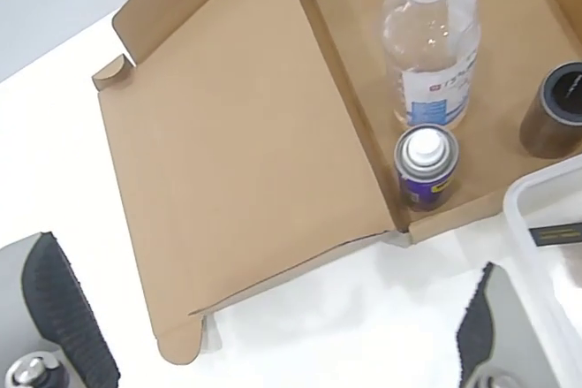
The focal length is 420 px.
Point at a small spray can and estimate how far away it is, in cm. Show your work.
Pixel: (427, 151)
Endpoints: (396, 167), (455, 167)
Apparent size = 455 − 396 = 59 px
Actual size ≈ 4.0 cm
Depth = focal length × actual size ÷ apparent size = 420 × 4.0 ÷ 59 = 28.5 cm
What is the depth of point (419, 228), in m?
0.323
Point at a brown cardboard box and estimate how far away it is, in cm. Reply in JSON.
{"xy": [254, 129], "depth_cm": 39.7}
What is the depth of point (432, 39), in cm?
26.0
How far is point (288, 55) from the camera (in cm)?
38.1
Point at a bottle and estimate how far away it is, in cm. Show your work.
Pixel: (431, 28)
Endpoints: (381, 30), (479, 27)
Apparent size = √((479 − 381)² + (30 − 27)²) = 98 px
Actual size ≈ 6.1 cm
Depth = focal length × actual size ÷ apparent size = 420 × 6.1 ÷ 98 = 26.1 cm
